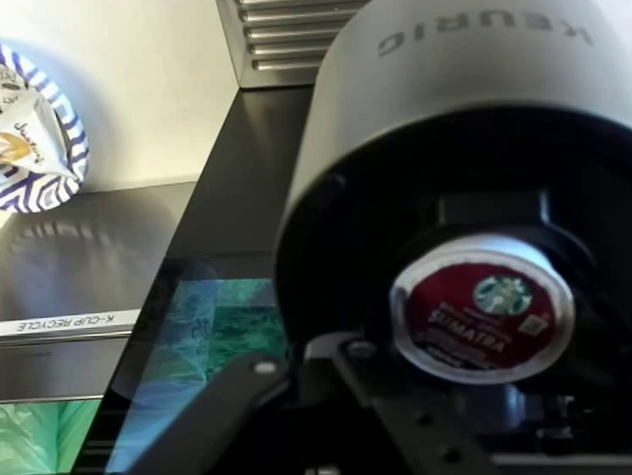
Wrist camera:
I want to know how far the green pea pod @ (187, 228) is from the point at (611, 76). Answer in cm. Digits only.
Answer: not found
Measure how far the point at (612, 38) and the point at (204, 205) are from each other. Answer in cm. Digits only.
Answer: 21.2
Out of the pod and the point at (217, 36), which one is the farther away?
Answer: point at (217, 36)
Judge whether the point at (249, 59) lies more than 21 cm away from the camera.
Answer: yes
